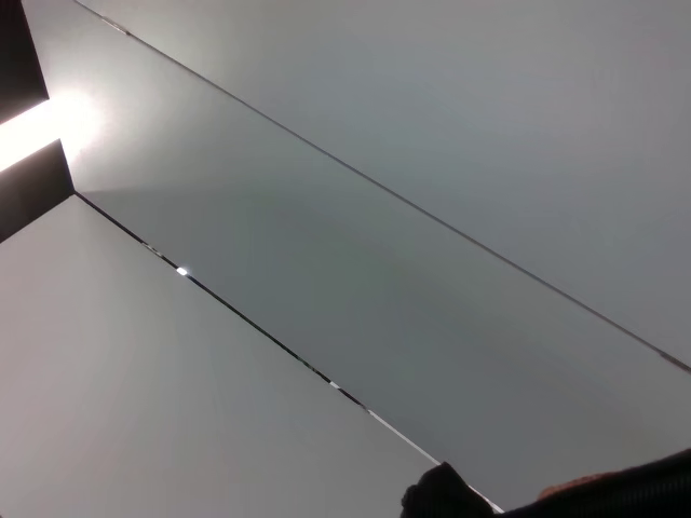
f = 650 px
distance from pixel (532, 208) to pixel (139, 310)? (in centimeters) About 68.4 cm.
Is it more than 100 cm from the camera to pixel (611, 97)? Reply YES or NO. NO.
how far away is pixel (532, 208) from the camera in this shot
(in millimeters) About 544 mm.
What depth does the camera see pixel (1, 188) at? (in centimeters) About 239.5 cm.
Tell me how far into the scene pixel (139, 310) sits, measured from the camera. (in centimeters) About 101.7 cm.
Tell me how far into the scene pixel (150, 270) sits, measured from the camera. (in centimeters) About 107.2 cm.
